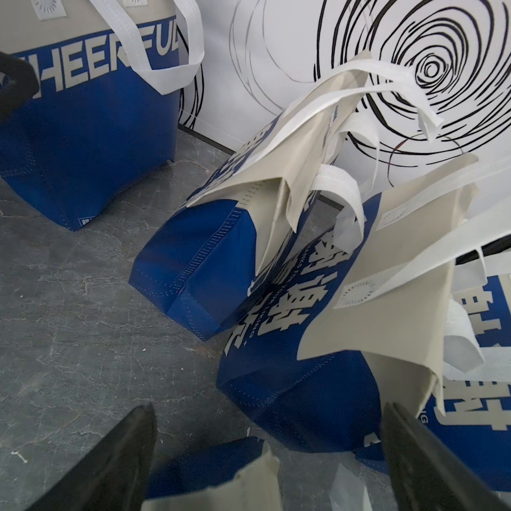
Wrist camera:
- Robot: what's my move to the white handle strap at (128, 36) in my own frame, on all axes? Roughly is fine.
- Left 0.13m; up 0.14m; forward 0.26m.
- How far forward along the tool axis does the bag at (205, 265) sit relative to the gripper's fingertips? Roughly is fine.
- Roughly 0.18m.
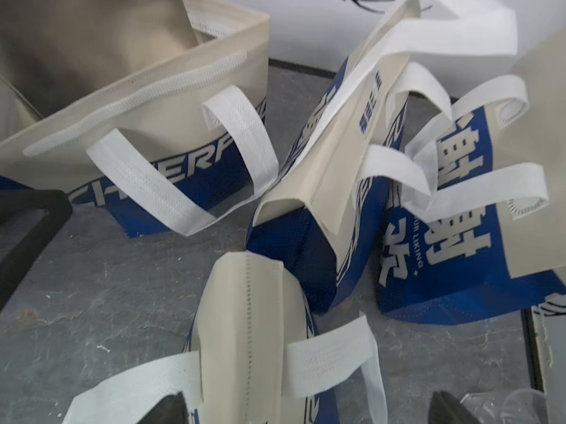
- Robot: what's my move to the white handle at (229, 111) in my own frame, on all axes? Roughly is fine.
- Left 0.06m; up 0.06m; forward 0.18m.
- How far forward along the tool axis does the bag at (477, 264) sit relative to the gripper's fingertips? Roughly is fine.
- Roughly 0.16m.
